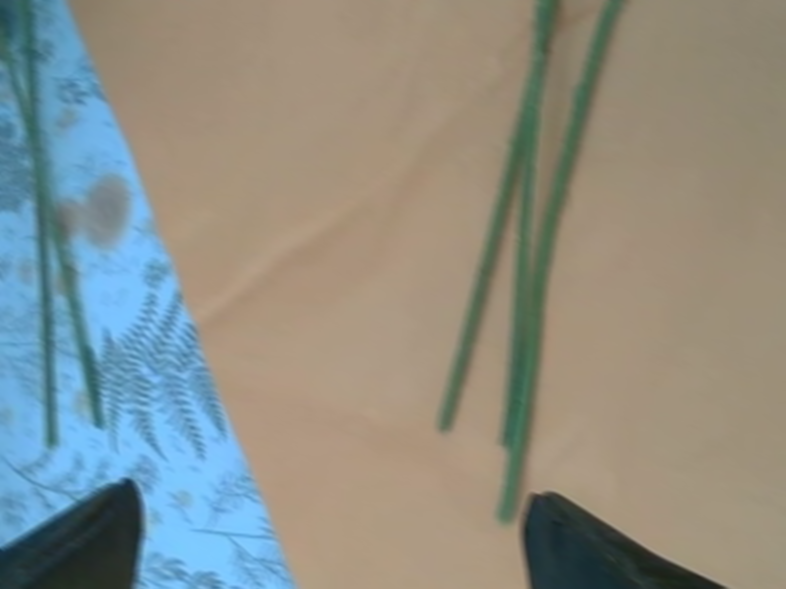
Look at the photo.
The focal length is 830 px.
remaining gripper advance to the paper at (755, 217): 16.9 cm
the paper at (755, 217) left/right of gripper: right
